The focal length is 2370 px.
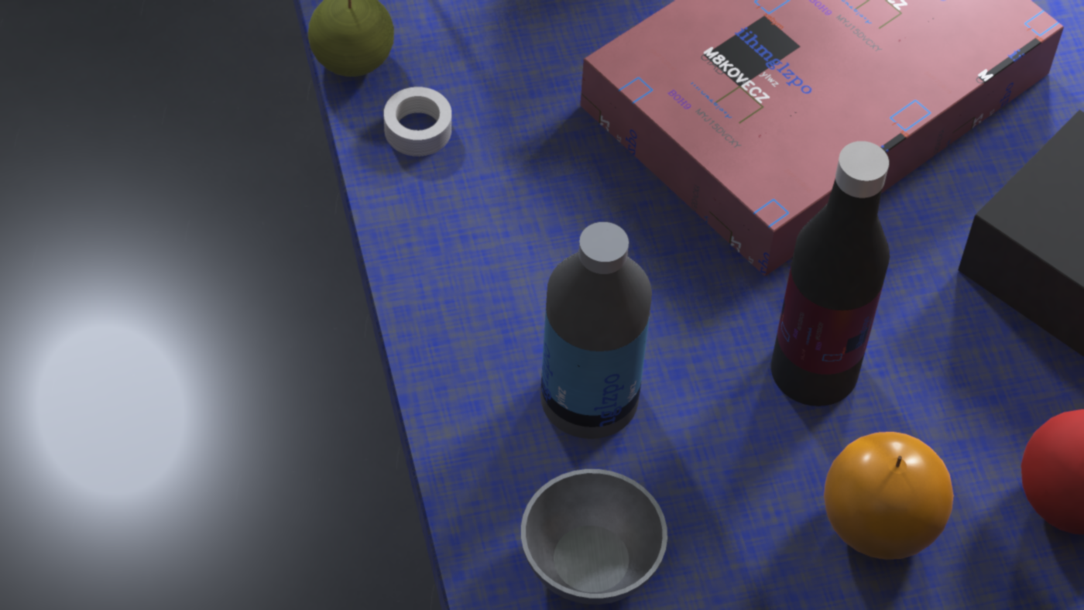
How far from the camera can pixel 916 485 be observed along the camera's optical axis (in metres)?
1.482

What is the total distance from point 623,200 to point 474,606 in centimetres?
33.9

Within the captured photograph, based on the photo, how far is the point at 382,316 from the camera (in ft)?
5.344

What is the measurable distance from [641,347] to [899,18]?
0.370 m

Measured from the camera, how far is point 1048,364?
1.624 meters

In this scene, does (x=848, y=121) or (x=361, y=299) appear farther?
(x=361, y=299)

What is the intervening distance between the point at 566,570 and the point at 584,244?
0.219 m

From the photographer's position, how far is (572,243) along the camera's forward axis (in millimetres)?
1669

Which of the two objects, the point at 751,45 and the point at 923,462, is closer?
the point at 923,462

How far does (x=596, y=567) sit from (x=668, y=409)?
0.133m

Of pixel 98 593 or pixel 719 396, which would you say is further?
pixel 98 593

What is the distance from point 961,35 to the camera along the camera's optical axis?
171.8 centimetres

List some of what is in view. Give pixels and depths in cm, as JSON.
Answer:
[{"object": "bottle", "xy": [835, 285], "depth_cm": 148.4}]

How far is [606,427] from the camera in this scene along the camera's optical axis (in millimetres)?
1570

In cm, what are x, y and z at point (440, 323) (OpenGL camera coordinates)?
(-7.0, -1.2, -162.7)

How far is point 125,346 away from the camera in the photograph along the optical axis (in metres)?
2.510

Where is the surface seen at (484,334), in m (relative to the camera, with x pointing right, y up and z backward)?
(-0.039, -0.020, -1.623)

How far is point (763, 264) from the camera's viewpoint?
165.0cm
